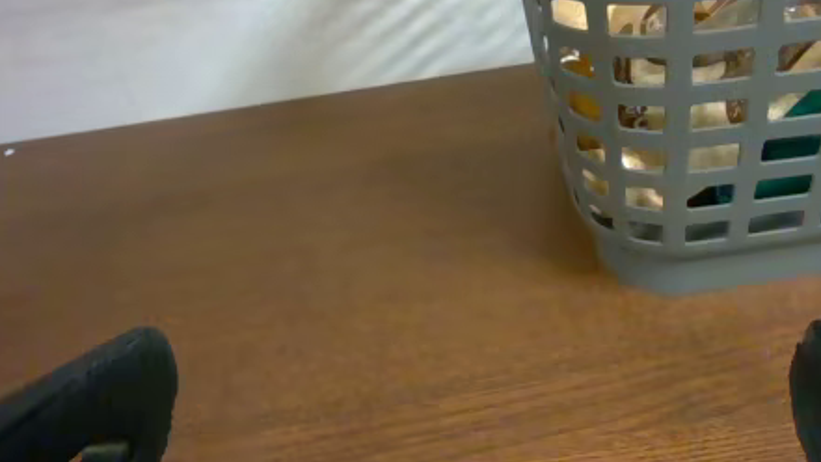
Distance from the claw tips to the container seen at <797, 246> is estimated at 27 cm.
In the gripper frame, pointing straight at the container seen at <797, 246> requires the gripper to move down.
